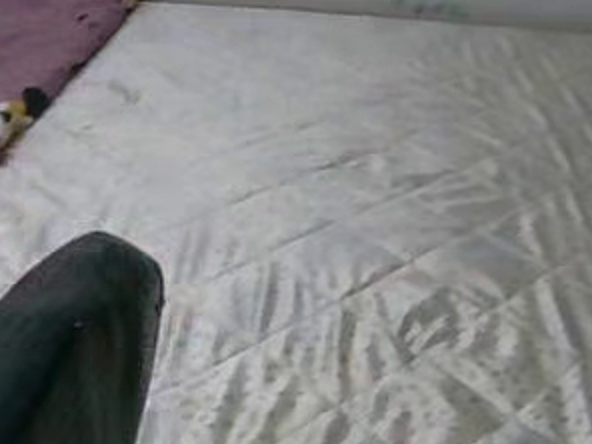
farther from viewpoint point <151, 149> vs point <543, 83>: Point <543, 83>
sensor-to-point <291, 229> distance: 82 centimeters
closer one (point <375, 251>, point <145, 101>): Point <375, 251>
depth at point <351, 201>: 87 centimeters
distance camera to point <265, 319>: 70 centimeters
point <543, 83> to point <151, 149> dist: 58 centimeters
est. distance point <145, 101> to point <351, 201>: 34 centimeters
